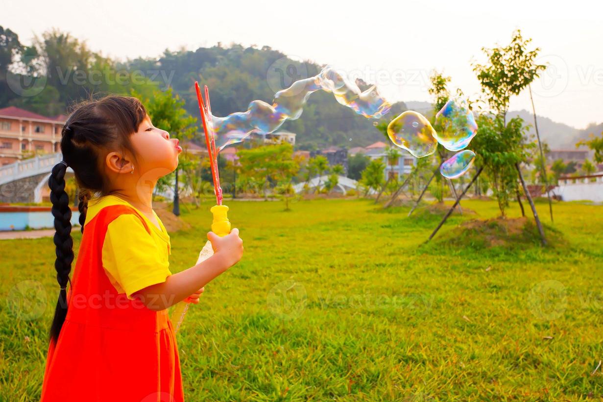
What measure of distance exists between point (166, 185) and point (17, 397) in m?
15.0

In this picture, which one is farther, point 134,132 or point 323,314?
point 323,314

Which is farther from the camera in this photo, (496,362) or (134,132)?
(496,362)

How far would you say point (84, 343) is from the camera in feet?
4.97

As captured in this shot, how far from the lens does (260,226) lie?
13.9 metres

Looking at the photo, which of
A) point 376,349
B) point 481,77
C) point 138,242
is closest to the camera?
point 138,242

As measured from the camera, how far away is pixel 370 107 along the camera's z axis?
14.0ft

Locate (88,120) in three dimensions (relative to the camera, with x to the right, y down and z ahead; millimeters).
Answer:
(-677, -258, 1563)

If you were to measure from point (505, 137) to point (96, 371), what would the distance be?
8.00m

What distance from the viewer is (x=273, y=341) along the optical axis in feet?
12.4

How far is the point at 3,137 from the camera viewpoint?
4521 cm

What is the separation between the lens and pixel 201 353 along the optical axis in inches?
142

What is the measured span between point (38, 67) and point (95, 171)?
213 ft

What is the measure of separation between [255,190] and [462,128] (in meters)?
33.1

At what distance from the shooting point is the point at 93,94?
1997 mm

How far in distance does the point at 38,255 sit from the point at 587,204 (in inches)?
1004

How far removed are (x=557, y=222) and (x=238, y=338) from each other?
11.4 m

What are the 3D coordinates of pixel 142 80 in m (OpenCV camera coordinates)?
(-13.42, -10.25, 41.33)

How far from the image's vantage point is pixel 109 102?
5.23 ft

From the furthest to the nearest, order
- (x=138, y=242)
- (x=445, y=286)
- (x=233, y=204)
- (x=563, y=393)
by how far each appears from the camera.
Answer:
1. (x=233, y=204)
2. (x=445, y=286)
3. (x=563, y=393)
4. (x=138, y=242)

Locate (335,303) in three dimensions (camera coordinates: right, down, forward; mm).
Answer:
(355, 1060, 4929)

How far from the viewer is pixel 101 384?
150cm

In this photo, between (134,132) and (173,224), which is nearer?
(134,132)
